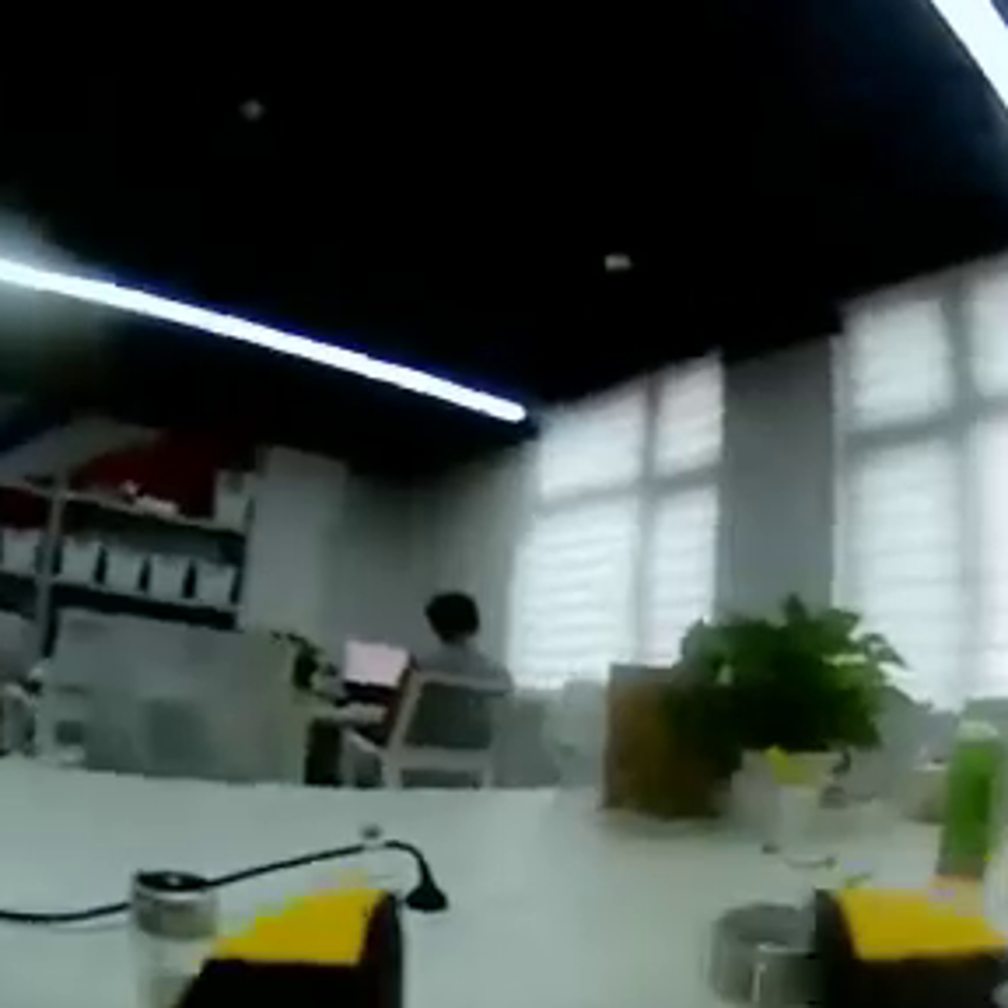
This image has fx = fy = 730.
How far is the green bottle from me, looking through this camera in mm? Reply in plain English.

The photo places the green bottle at a depth of 781 millimetres.

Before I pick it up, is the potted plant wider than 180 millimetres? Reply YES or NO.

YES.

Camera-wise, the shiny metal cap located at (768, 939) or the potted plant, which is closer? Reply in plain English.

Comparing how far the shiny metal cap located at (768, 939) and the potted plant are from the camera, the nearer is the shiny metal cap.

